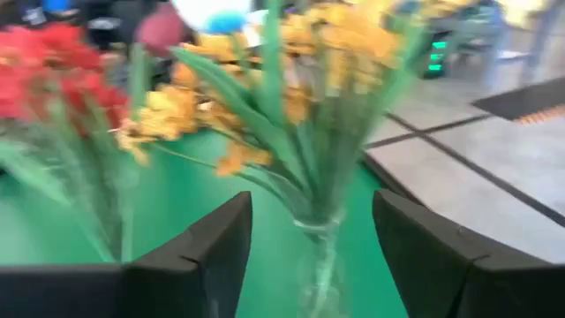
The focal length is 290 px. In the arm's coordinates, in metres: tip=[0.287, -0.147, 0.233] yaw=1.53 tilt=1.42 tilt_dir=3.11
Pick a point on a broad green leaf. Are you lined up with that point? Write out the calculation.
Broad green leaf: pixel (30, 171)
Where the gripper would land if lowered vertically: below the picture
Gap right in the picture ≈ -0.212 m
Gap up in the picture ≈ 0.102 m
Picture right, in the arm's axes = (cos(yaw), sin(yaw)) = (cos(1.53), sin(1.53)) = (0.041, 0.999)
Picture up, in the arm's axes = (-sin(yaw), cos(yaw)) = (-0.999, 0.041)
Move = gap right * picture right + gap up * picture up = -0.212 * (0.041, 0.999) + 0.102 * (-0.999, 0.041) = (-0.111, -0.208) m
New position = tip + move = (0.287, -0.147) + (-0.111, -0.208) = (0.176, -0.355) m
Length of the move = sqrt((-0.111)^2 + (-0.208)^2) = 0.236 m
Lined up (within 0.02 m)? 0.236 >= 0.02, so no
